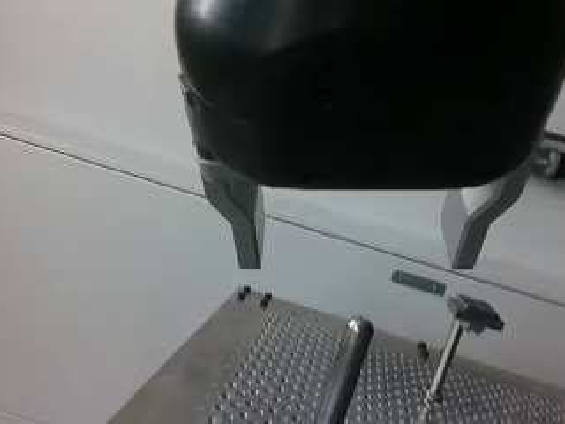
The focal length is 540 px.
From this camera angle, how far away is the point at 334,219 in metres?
1.254

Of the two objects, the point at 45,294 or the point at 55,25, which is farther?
the point at 55,25

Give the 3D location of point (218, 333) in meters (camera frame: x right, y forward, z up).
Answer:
(-0.067, 0.558, -0.126)

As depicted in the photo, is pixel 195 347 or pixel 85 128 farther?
pixel 85 128

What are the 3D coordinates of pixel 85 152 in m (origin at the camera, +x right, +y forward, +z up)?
(-0.436, 1.232, 0.131)

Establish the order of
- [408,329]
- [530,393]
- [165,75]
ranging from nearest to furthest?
[530,393] → [408,329] → [165,75]

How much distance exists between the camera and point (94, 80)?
4.723 ft

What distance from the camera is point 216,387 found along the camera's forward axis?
44.6cm

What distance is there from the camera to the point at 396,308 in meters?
1.142

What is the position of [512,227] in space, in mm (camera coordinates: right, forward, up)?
(575, 1309, -37)

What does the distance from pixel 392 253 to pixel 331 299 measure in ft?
0.558

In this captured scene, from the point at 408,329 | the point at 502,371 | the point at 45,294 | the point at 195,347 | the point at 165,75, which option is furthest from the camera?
the point at 165,75

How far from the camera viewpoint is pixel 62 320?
1291 millimetres

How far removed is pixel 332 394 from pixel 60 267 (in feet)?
3.863

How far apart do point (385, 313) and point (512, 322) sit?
0.877 feet

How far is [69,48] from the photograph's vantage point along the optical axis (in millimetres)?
1444

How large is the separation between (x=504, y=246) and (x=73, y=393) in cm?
111.6

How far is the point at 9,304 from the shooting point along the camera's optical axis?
130.9cm

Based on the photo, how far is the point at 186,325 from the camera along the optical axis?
1241mm

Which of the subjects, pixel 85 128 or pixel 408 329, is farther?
pixel 85 128

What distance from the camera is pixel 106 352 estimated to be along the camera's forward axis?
1285 mm

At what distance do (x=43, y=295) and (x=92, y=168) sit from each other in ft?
1.081

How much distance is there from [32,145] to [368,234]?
777 millimetres
